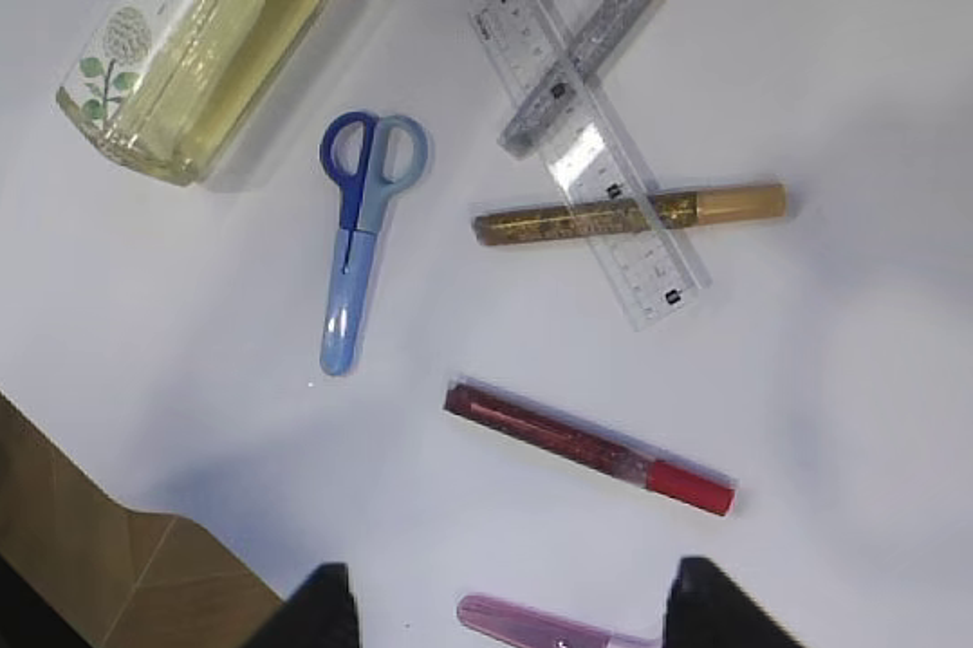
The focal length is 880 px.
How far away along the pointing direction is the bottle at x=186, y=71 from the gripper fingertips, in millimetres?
338
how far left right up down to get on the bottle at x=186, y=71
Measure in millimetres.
left by 139; up by 41
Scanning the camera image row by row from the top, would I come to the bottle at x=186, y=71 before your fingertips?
yes
